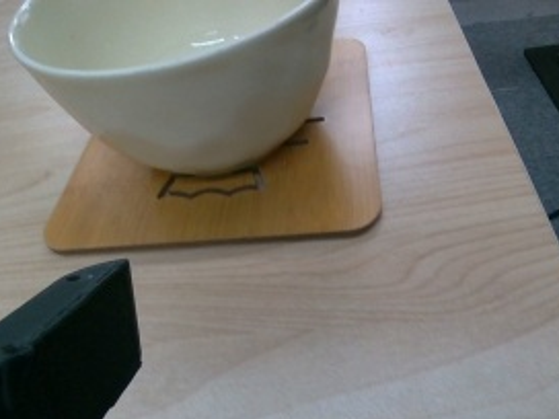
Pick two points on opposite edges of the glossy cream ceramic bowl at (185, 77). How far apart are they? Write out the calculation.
Physical size ≈ 9.3 cm
Edges: (44, 87), (319, 87)
Size in the image = 319 − 44 = 275 px
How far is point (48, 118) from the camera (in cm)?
24.7
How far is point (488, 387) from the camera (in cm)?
12.9
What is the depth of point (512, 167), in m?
0.180
